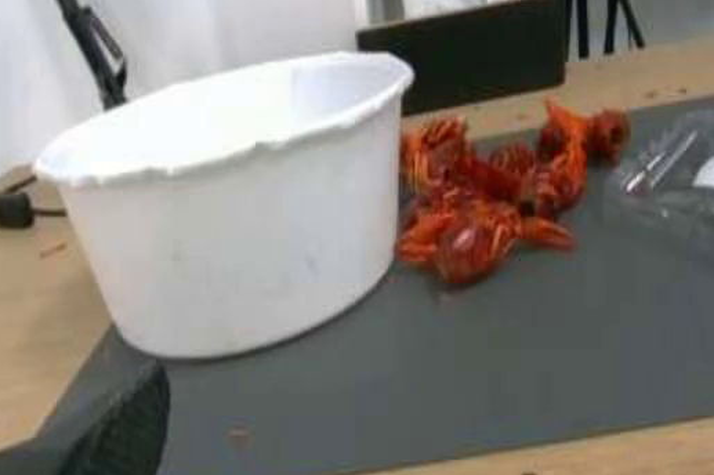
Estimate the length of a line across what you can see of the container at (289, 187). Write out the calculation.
Actual size ~ 17.6 cm
Endpoints: (91, 266), (398, 144)
Size in the image = sqrt((398 - 91)**2 + (266 - 144)**2) = 330 px
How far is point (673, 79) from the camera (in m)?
0.693
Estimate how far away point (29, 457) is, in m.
0.089
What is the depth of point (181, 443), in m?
0.307
